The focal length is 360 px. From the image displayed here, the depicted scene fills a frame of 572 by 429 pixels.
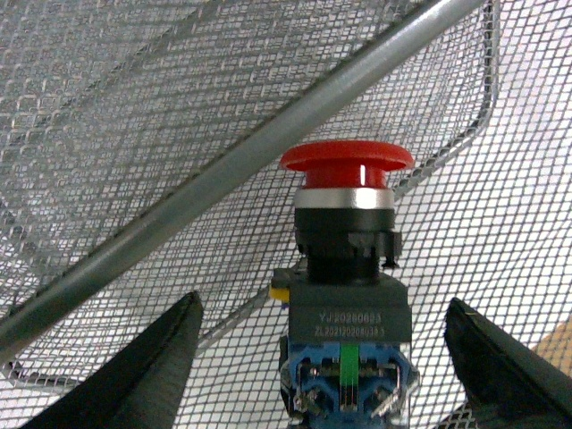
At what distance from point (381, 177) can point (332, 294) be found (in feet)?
0.104

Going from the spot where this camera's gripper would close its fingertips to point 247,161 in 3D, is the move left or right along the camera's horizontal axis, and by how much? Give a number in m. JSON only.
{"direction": "left", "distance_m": 0.019}

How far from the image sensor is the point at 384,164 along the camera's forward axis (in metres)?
0.089

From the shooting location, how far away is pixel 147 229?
0.092m

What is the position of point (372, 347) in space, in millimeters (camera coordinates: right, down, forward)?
(21, 31, 87)

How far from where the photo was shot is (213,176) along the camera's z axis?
0.091m

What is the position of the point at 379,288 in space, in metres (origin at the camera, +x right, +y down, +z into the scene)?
(0.023, 0.017, 0.087)

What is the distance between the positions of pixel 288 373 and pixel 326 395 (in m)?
0.011

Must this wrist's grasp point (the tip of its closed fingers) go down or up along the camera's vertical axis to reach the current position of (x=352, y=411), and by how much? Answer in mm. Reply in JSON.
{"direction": "down", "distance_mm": 26}

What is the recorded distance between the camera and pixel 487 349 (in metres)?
0.080

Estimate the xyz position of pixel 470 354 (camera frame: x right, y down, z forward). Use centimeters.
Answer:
(4.5, 3.3, 8.6)

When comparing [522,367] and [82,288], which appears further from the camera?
[82,288]

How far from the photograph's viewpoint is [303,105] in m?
0.090

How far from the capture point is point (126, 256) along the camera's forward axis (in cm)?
9.4

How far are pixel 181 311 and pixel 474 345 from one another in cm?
7.1

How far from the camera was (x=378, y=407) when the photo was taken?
0.087m

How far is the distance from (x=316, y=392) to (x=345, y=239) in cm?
3.8

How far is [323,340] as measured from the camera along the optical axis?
3.39 inches

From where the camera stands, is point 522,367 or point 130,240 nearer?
point 522,367

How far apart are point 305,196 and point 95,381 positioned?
0.059m

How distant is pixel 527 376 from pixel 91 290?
0.104m

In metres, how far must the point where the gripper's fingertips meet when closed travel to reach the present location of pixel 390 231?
0.028

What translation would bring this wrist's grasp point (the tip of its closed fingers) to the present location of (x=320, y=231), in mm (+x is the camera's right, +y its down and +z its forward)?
(0, -19, -13)

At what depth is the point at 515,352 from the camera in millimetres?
76
